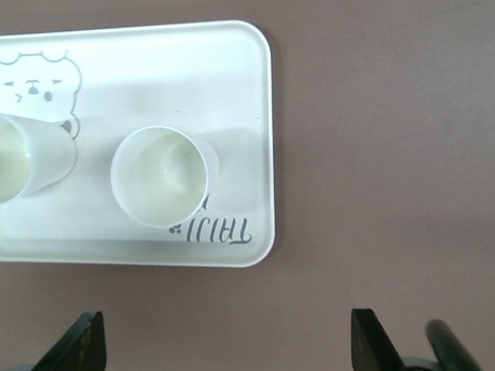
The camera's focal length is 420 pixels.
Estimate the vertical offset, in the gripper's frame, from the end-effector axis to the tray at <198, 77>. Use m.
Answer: 0.114 m up
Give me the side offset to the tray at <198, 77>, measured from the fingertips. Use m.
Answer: 0.038 m to the left
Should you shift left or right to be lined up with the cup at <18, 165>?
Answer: left
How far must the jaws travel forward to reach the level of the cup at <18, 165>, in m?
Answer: about 0.203 m
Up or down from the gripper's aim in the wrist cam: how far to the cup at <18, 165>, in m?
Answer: 0.036 m up
